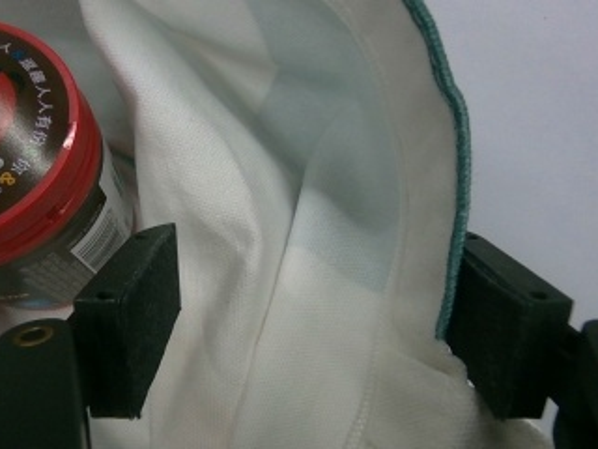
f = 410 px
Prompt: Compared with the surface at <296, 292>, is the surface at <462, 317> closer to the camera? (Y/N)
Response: Y.

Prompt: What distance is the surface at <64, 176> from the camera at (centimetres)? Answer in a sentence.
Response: Seen from the camera, the surface at <64, 176> lies at a depth of 9cm.

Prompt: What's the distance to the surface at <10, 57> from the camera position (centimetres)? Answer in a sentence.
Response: The camera is separated from the surface at <10, 57> by 9cm.

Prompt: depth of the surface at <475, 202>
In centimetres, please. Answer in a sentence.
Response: The estimated depth of the surface at <475, 202> from the camera is 20cm.

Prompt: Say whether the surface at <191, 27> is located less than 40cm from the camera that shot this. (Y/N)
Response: Y.

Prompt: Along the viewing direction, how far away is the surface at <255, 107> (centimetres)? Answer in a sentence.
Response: The surface at <255, 107> lies at roughly 18cm from the camera.

